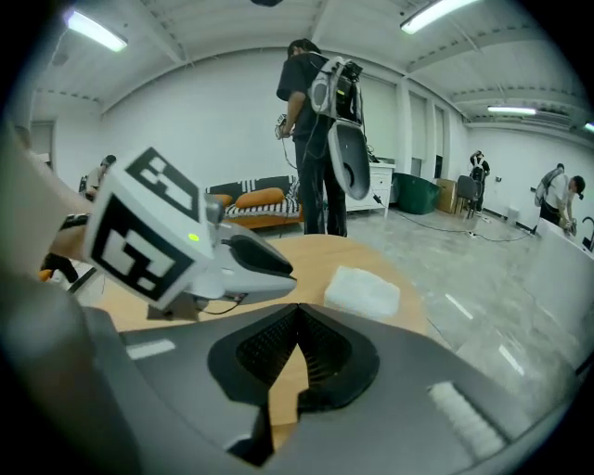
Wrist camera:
Operator: which is nearer, the spot at (396, 147) or the spot at (276, 205)
A: the spot at (396, 147)
B: the spot at (276, 205)
Robot: B
Operator: camera to the spot at (400, 202) distance pls
A: 1.28 metres
B: 0.80 metres
C: 2.07 metres
D: 3.34 metres
Robot: C
Operator: Work out how far the spot at (403, 132) is from the camera's viewpoint.
A: 0.87 metres
B: 1.86 metres
C: 1.27 metres
D: 0.60 metres
Robot: B
